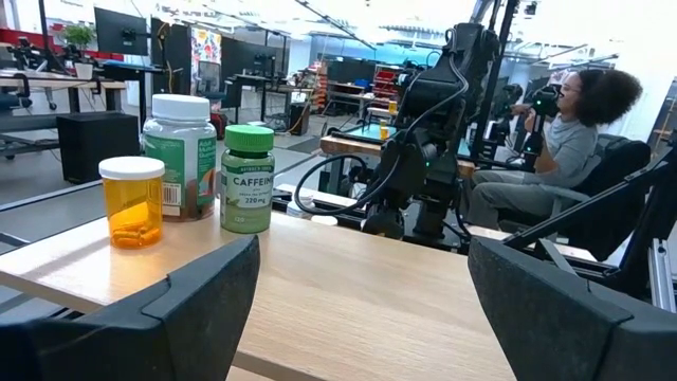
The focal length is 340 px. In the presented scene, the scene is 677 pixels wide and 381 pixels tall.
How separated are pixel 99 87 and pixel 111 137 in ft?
2.723

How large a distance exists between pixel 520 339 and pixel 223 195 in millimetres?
284

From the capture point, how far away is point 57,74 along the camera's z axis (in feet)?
10.171

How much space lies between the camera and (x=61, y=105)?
363.5 centimetres

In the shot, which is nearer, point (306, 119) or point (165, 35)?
point (165, 35)

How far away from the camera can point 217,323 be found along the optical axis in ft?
0.251

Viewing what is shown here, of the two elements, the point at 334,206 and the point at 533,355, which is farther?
the point at 334,206

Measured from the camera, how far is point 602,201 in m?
0.573

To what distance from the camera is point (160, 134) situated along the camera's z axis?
0.300 meters

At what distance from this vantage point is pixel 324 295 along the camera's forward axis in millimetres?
251

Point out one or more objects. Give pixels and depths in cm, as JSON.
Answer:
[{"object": "larger white-capped bottle", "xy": [179, 156], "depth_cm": 30.4}, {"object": "orange bottle", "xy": [132, 201], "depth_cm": 26.7}, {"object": "green bottle", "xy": [248, 178], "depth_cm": 30.9}]

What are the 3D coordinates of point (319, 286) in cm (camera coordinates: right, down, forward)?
(-1.6, 7.1, 26.2)

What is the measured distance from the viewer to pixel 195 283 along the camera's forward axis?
71 millimetres

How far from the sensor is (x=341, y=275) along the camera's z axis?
0.278 meters

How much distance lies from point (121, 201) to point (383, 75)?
433.4 cm

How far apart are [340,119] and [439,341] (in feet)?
15.147

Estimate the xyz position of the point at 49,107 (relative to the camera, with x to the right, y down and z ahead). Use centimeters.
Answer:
(-306.8, -90.0, 356.1)

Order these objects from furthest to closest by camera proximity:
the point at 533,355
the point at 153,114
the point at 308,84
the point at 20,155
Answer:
the point at 308,84
the point at 20,155
the point at 153,114
the point at 533,355
